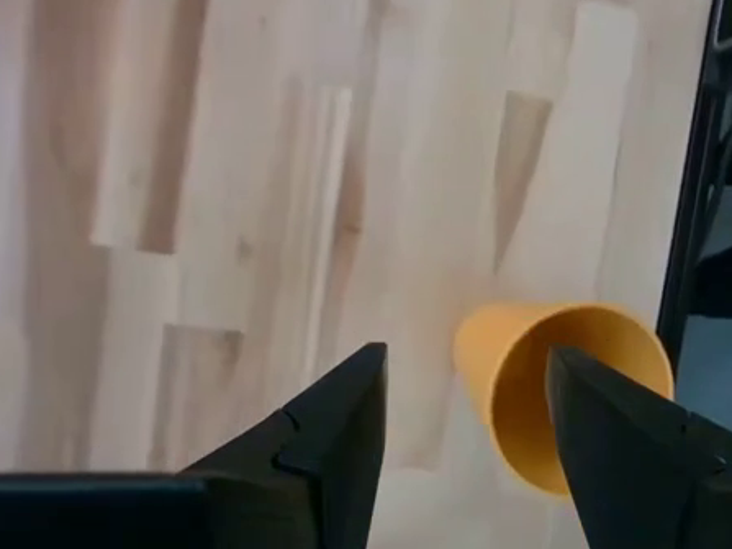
**Question:** What is the distance between the camera and the surface at 159,433?
A. 50.2 in
B. 25.2 in
C. 99.9 in
D. 12.7 in
**Answer:** D

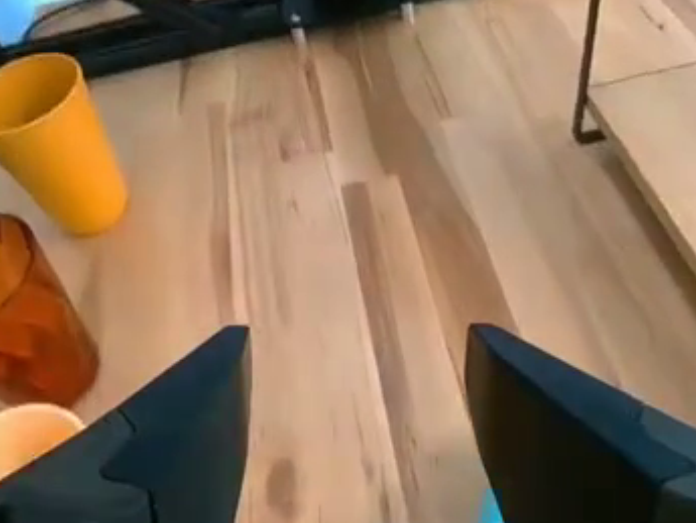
**Question:** What is the distance between the camera and the surface at 281,11?
A. 11.7 in
B. 25.6 in
C. 2.4 in
D. 5.3 in
**Answer:** B

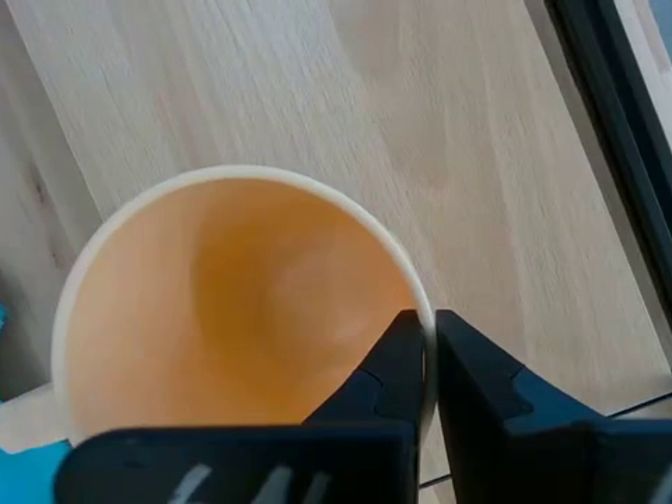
**Question:** What is the distance between the camera and the light orange mug at 233,308?
A. 11.8 in
B. 2.7 in
C. 5.7 in
D. 1.3 in
**Answer:** C

